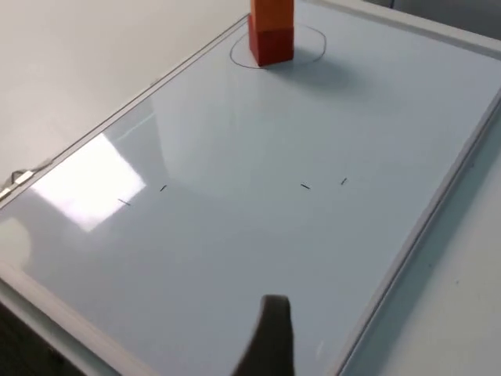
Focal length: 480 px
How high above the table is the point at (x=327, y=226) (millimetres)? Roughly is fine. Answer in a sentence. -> Its height is 0 millimetres.
